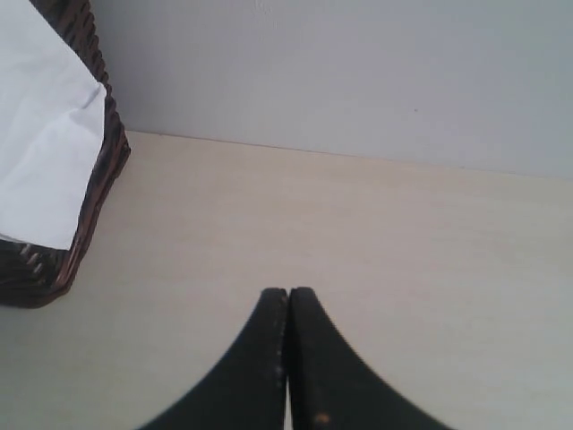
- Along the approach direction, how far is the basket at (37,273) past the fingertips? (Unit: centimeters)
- About 22.2 centimetres.
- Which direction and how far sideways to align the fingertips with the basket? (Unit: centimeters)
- 20.1 centimetres to the left.
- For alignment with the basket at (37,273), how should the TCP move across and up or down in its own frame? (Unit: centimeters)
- 20.1 centimetres to the left / 11.2 centimetres down.
